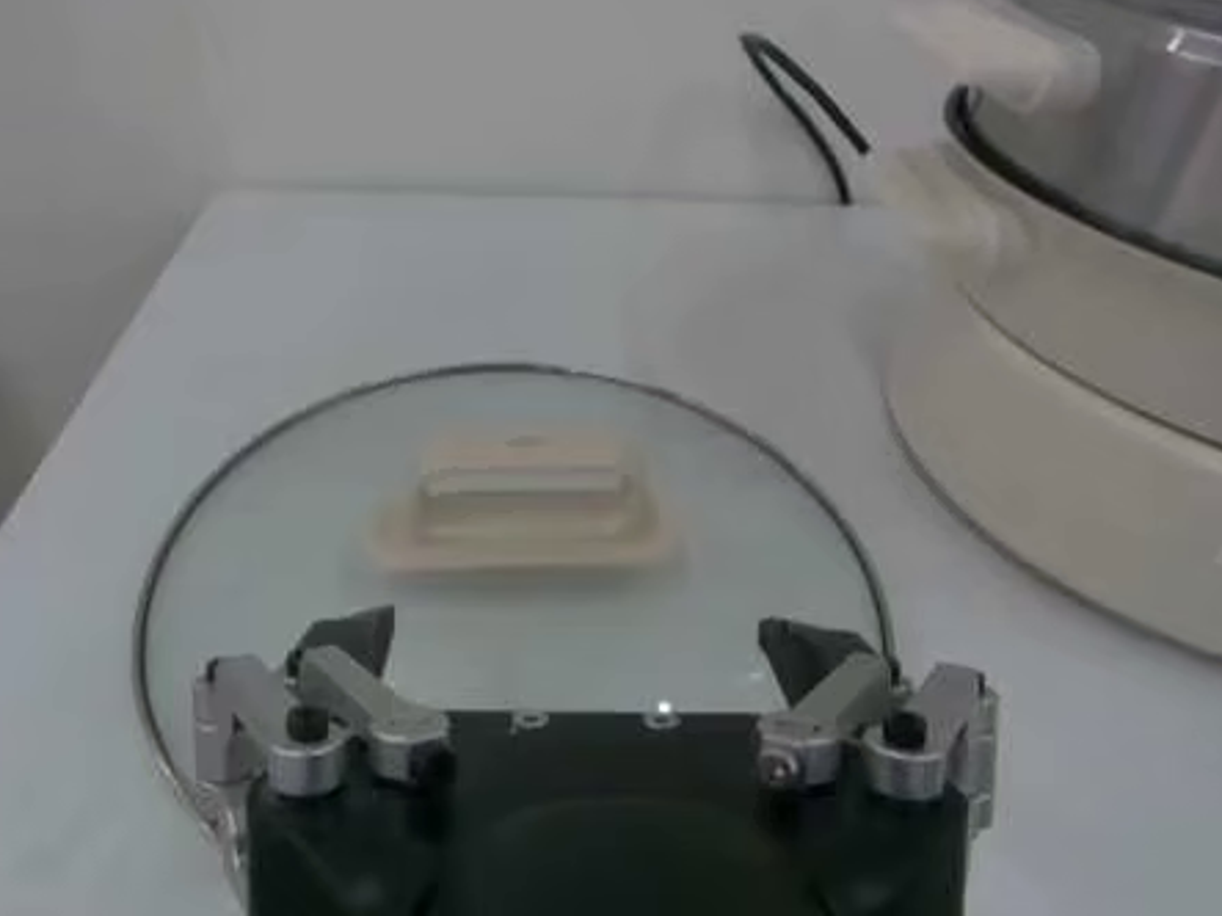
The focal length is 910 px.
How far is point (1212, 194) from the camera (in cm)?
27.0
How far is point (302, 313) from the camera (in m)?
0.502
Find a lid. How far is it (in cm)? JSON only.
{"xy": [542, 635], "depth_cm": 32.3}
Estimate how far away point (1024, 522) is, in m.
0.351
